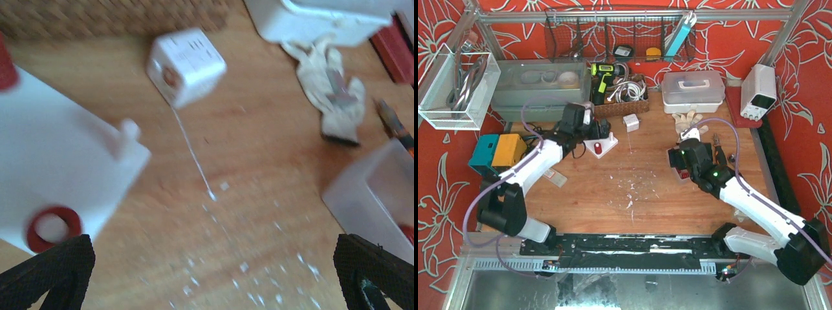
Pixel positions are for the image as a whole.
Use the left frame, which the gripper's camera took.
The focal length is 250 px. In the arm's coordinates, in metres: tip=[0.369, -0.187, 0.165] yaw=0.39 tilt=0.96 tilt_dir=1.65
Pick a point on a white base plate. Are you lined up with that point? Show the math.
White base plate: at (59, 168)
Going straight down, the gripper lands at: (146, 264)
Error right in the image: about -0.082 m
Error up in the image: about 0.072 m
Image right, in the arm's axes = (cos(yaw), sin(yaw)) = (cos(0.39), sin(0.39)) = (0.925, 0.380)
Image up, in the arm's axes = (-sin(yaw), cos(yaw)) = (-0.380, 0.925)
Move = error right * image right + error up * image up = -0.082 * (0.925, 0.380) + 0.072 * (-0.380, 0.925) = (-0.103, 0.035) m
New position = tip + move = (0.369, -0.187) + (-0.103, 0.035) = (0.266, -0.152) m
Length of the move = sqrt((-0.103)^2 + 0.035^2) = 0.109 m
Lined up (within 0.02 m)? 0.109 >= 0.02, so no
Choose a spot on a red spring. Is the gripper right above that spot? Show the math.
Red spring: at (55, 227)
Going straight down, the gripper lands at: (146, 264)
Error right in the image: about -0.066 m
Error up in the image: about 0.015 m
Image right, in the arm's axes = (cos(yaw), sin(yaw)) = (cos(0.39), sin(0.39)) = (0.925, 0.380)
Image up, in the arm's axes = (-sin(yaw), cos(yaw)) = (-0.380, 0.925)
Move = error right * image right + error up * image up = -0.066 * (0.925, 0.380) + 0.015 * (-0.380, 0.925) = (-0.067, -0.011) m
New position = tip + move = (0.369, -0.187) + (-0.067, -0.011) = (0.302, -0.198) m
Length of the move = sqrt((-0.067)^2 + (-0.011)^2) = 0.068 m
Lined up (within 0.02 m)? 0.068 >= 0.02, so no
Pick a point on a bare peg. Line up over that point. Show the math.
Bare peg: at (127, 132)
Going straight down, the gripper lands at: (146, 264)
Error right in the image: about -0.035 m
Error up in the image: about 0.084 m
Image right, in the arm's axes = (cos(yaw), sin(yaw)) = (cos(0.39), sin(0.39)) = (0.925, 0.380)
Image up, in the arm's axes = (-sin(yaw), cos(yaw)) = (-0.380, 0.925)
Move = error right * image right + error up * image up = -0.035 * (0.925, 0.380) + 0.084 * (-0.380, 0.925) = (-0.064, 0.064) m
New position = tip + move = (0.369, -0.187) + (-0.064, 0.064) = (0.305, -0.123) m
Length of the move = sqrt((-0.064)^2 + 0.064^2) = 0.091 m
Already lined up (within 0.02 m)? 0.091 >= 0.02, so no
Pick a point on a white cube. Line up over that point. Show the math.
White cube: at (186, 66)
Going straight down, the gripper lands at: (146, 264)
Error right in the image: about 0.009 m
Error up in the image: about 0.174 m
Image right, in the arm's axes = (cos(yaw), sin(yaw)) = (cos(0.39), sin(0.39)) = (0.925, 0.380)
Image up, in the arm's axes = (-sin(yaw), cos(yaw)) = (-0.380, 0.925)
Move = error right * image right + error up * image up = 0.009 * (0.925, 0.380) + 0.174 * (-0.380, 0.925) = (-0.058, 0.164) m
New position = tip + move = (0.369, -0.187) + (-0.058, 0.164) = (0.311, -0.023) m
Length of the move = sqrt((-0.058)^2 + 0.164^2) = 0.174 m
Already lined up (within 0.02 m)? 0.174 >= 0.02, so no
